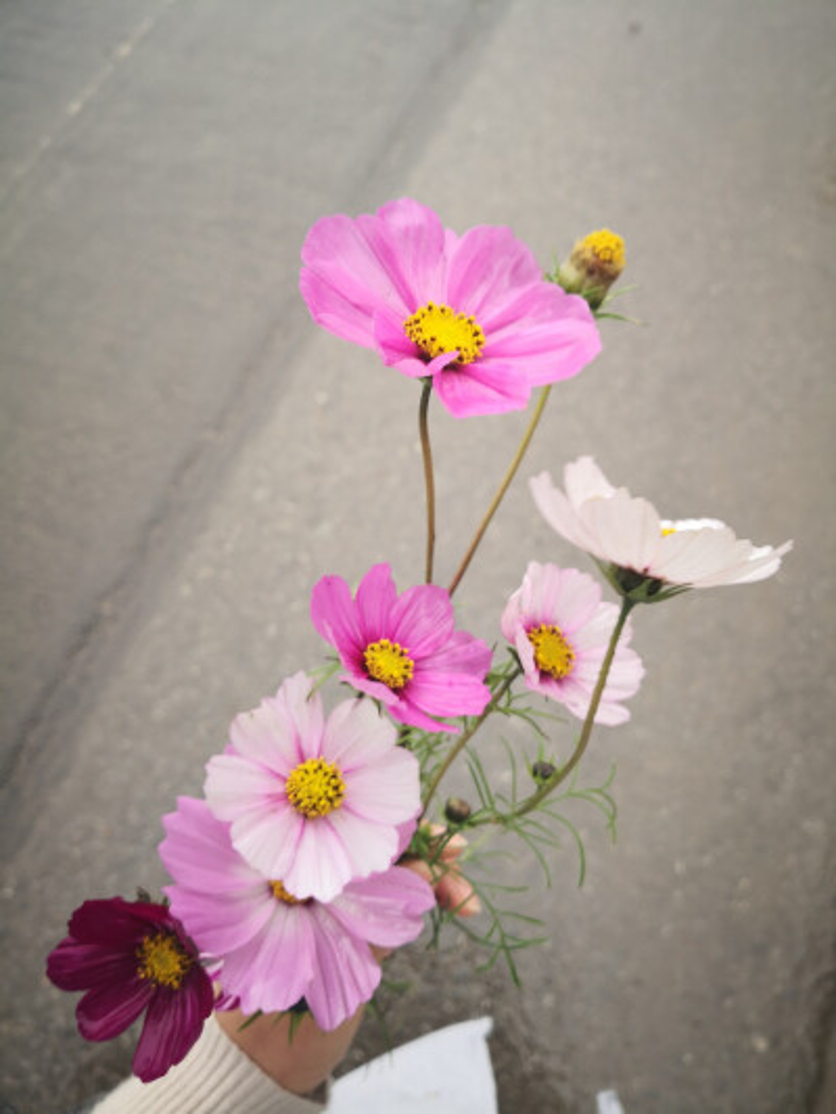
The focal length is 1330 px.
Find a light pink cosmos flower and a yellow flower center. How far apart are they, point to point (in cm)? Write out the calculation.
Light pink cosmos flower: pixel (446, 306), depth ≈ 34.0 cm
Yellow flower center: pixel (446, 333), depth ≈ 33.0 cm
Offset across the image ≈ 0.9 cm
Depth offset = 34.0 − 33.0 = 1.0 cm
Straight-line distance = √(offset across the image² + depth offset²) = √(0.9² + 1.0²) = 1.3 cm
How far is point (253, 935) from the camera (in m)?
0.32
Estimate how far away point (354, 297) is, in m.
0.32
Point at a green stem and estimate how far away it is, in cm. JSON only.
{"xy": [584, 730], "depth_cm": 33.6}
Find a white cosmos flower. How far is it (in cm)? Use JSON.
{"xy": [648, 534], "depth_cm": 31.4}
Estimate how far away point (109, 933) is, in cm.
32.0
